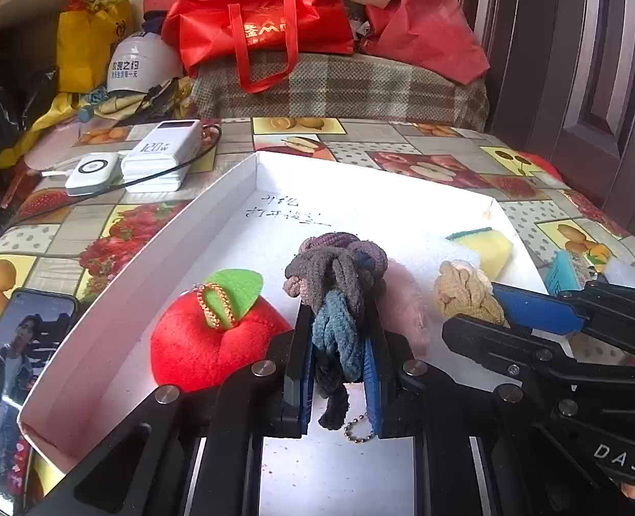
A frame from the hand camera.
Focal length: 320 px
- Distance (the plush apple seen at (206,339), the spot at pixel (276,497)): 8 centimeters
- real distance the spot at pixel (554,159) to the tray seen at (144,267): 99 centimeters
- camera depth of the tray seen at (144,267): 17 centimeters
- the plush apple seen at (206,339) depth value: 12 centimeters
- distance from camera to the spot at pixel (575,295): 12 centimeters
